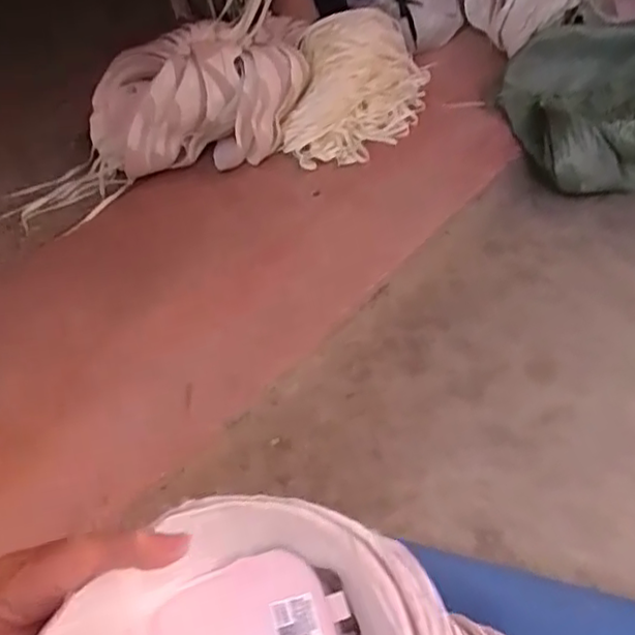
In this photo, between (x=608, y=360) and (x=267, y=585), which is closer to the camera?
(x=267, y=585)

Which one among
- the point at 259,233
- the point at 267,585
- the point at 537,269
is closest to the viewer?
the point at 267,585

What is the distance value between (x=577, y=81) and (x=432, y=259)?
0.549 meters

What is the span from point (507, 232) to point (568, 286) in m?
0.146

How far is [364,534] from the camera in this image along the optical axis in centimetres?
40.8

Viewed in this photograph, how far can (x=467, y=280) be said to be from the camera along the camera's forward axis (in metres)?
1.014

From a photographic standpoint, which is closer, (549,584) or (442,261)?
(549,584)

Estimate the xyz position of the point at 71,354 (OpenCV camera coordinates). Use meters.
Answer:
(-0.351, 0.052, 0.961)

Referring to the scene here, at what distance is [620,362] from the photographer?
2.882ft

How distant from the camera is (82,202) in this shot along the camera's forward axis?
1242mm

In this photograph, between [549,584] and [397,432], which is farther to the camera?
[397,432]

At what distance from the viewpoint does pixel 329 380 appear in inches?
34.54

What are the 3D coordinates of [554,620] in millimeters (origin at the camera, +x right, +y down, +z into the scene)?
(220, 281, 630)

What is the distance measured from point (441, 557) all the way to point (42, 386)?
580 millimetres

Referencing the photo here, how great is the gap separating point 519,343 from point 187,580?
63.7 centimetres

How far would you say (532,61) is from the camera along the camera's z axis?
1.299m

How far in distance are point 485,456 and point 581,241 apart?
0.431 m

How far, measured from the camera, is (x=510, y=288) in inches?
39.44

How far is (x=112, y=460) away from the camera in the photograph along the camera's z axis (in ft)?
2.894

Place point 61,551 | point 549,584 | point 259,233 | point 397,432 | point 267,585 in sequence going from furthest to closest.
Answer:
point 259,233
point 397,432
point 549,584
point 267,585
point 61,551

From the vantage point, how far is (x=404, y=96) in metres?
1.328

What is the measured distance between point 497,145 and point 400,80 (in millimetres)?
275

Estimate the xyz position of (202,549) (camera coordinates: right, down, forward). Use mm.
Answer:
(-68, 137, 397)
